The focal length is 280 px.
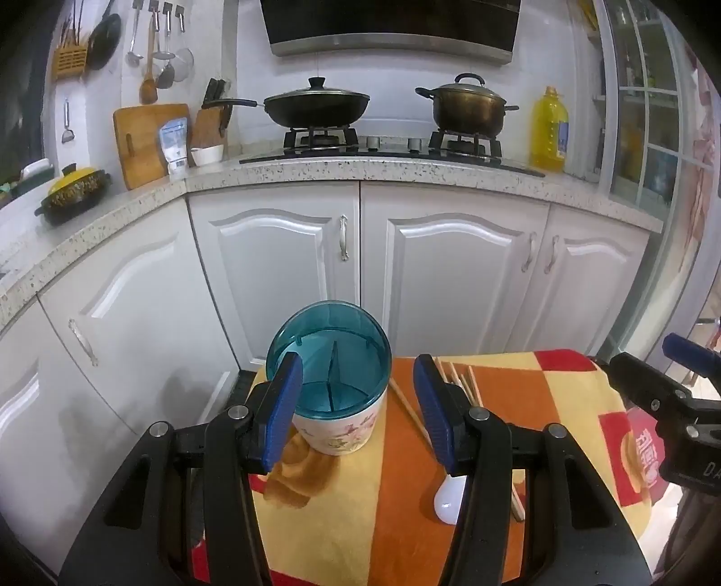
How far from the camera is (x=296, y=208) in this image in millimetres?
591

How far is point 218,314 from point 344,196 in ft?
1.822

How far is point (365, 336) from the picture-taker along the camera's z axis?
290 millimetres

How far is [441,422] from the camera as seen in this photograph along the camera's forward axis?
77mm

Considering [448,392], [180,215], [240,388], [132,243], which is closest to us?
[448,392]

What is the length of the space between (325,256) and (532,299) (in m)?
0.566

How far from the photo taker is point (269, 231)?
630 mm

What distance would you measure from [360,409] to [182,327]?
62.0cm

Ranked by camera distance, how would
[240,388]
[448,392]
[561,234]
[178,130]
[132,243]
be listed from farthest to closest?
[240,388]
[178,130]
[561,234]
[132,243]
[448,392]

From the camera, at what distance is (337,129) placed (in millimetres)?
740

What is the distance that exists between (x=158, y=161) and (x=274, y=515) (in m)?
1.018

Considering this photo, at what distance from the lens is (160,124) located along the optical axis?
2.098ft

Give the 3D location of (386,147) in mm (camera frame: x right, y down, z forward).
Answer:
(78, -382, 644)

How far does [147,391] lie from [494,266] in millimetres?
881

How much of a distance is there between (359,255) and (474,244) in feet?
0.885

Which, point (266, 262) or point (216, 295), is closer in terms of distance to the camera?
point (266, 262)

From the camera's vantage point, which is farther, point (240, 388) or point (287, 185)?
point (240, 388)

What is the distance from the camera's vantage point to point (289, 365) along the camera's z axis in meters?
0.108

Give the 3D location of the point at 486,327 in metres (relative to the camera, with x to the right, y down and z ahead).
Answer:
(0.367, 0.093, 0.722)

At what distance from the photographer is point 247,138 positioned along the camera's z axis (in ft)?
3.278

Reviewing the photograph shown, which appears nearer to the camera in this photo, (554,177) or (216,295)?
(554,177)

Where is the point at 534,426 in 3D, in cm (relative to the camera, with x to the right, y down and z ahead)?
(24.5, 18.1, 29.3)

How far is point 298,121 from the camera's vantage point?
0.668m
